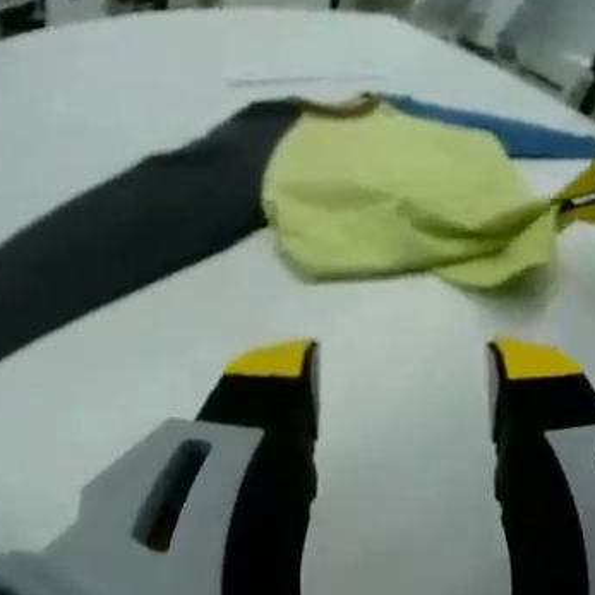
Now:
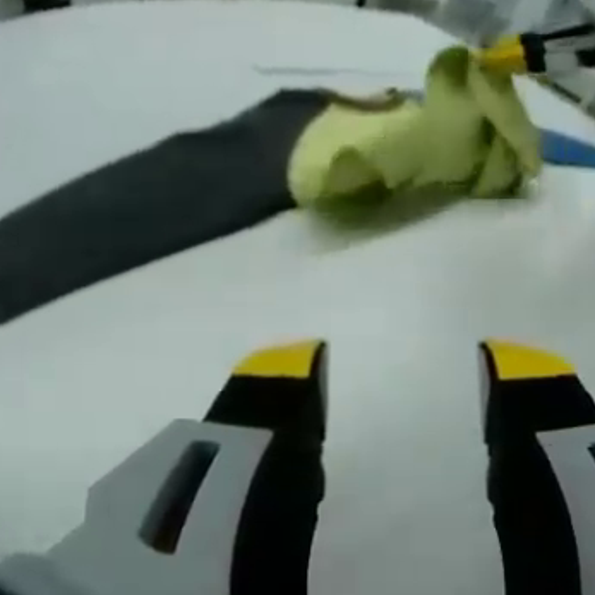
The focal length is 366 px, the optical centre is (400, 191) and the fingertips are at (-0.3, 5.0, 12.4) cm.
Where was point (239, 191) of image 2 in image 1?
[217, 210]
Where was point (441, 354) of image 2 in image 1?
[439, 359]
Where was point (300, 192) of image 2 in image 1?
[278, 207]
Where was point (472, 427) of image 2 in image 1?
[476, 430]
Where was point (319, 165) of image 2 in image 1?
[295, 178]
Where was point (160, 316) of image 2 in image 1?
[145, 342]
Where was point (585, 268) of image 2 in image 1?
[575, 264]
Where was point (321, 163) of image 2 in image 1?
[297, 176]
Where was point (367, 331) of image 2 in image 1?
[357, 343]
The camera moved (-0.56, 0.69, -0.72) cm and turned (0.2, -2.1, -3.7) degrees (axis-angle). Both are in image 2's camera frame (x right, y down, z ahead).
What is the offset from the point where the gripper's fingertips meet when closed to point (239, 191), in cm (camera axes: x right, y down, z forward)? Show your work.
In image 1: (217, 210)
Lens distortion: too large to triangulate
Depth ≈ 26.1 cm
Right of the camera ≈ -12.3 cm
Down from the camera ≈ 0.0 cm
Offset = (right, down, depth) - fingertips = (-12.3, 0.0, 26.1) - (-0.3, 5.0, 12.4) = (-12.0, -5.0, 13.7) cm
Between the fingers? no
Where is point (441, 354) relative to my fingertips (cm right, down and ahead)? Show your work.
In image 1: (439, 359)
Lens distortion: too large to triangulate
Depth ≈ 20.2 cm
Right of the camera ≈ 2.4 cm
Down from the camera ≈ 9.7 cm
Offset = (right, down, depth) - fingertips = (2.4, 9.7, 20.2) - (-0.3, 5.0, 12.4) = (2.7, 4.7, 7.8) cm
Between the fingers? no
